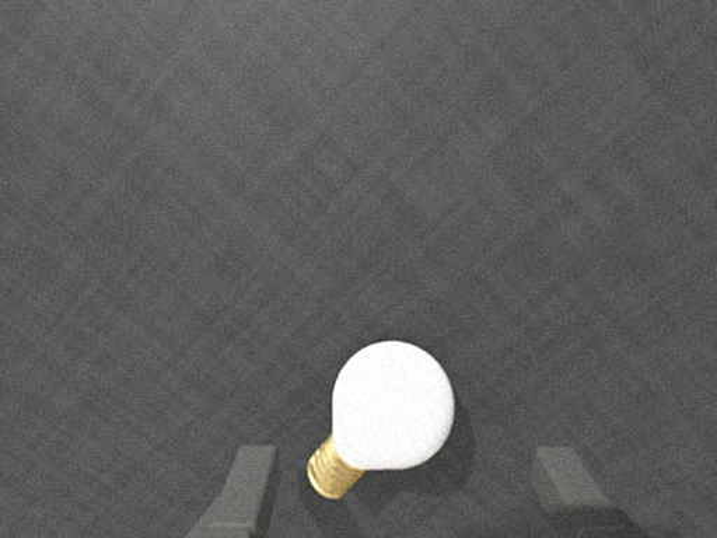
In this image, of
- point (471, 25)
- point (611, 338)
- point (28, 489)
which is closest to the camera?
point (471, 25)

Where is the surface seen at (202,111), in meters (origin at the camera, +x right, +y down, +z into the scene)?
(-0.034, -0.034, 0.087)

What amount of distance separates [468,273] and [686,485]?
9.1 centimetres

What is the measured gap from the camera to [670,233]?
9.0 centimetres

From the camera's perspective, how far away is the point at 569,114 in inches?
3.29

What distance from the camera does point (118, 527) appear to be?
0.129m

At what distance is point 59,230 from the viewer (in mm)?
97

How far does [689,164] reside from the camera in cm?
8.5

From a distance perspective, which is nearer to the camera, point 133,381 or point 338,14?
point 338,14

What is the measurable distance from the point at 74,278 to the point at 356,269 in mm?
71

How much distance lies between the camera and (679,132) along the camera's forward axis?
8.4 centimetres

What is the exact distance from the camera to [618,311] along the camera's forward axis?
3.82 inches

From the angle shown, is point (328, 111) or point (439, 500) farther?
point (439, 500)

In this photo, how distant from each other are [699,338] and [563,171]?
0.182ft

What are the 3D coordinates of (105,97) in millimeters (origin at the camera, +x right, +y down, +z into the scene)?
(-55, -37, 87)

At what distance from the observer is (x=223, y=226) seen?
95 mm

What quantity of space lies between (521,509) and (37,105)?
0.163 metres
